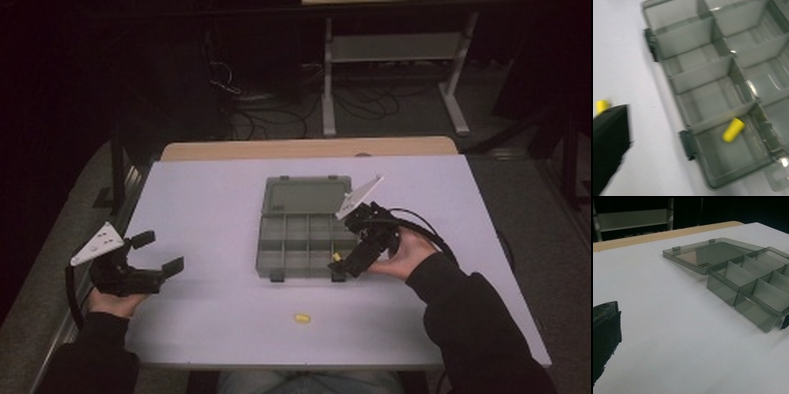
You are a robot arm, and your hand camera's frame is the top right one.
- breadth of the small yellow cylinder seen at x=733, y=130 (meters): 0.012
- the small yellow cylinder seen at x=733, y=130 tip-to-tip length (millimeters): 24
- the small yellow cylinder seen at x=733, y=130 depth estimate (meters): 0.170
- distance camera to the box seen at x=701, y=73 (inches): 6.8
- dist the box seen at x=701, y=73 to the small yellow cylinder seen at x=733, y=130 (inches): 2.5
